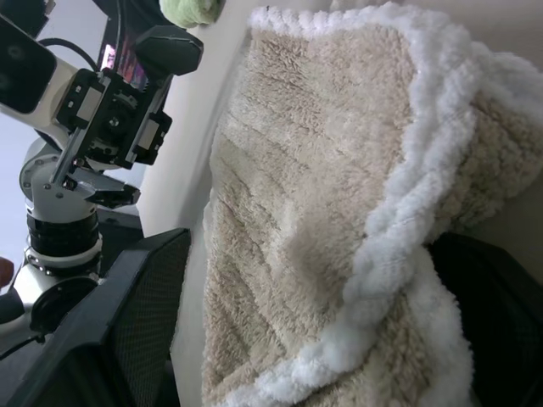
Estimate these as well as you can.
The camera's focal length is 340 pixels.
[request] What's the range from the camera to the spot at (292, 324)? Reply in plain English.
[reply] The spot at (292, 324) is at a depth of 0.087 m.
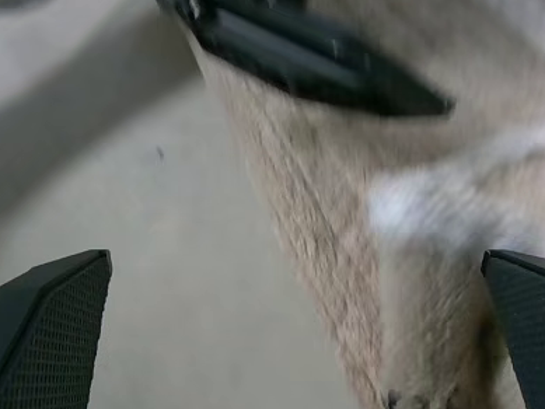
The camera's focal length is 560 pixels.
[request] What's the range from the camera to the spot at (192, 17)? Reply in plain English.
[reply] The spot at (192, 17) is at a depth of 0.154 m.
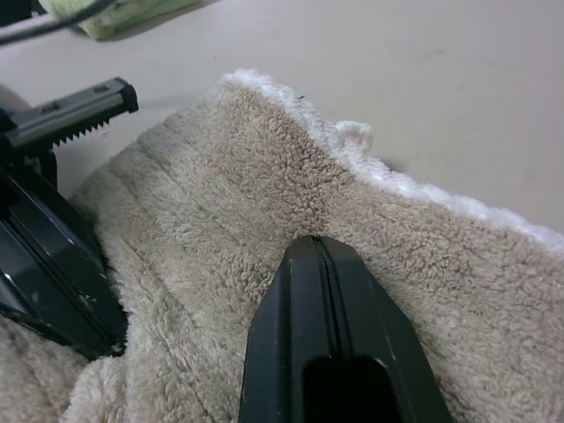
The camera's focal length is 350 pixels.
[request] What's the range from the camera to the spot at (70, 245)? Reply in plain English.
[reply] The spot at (70, 245) is at a depth of 0.094 m.
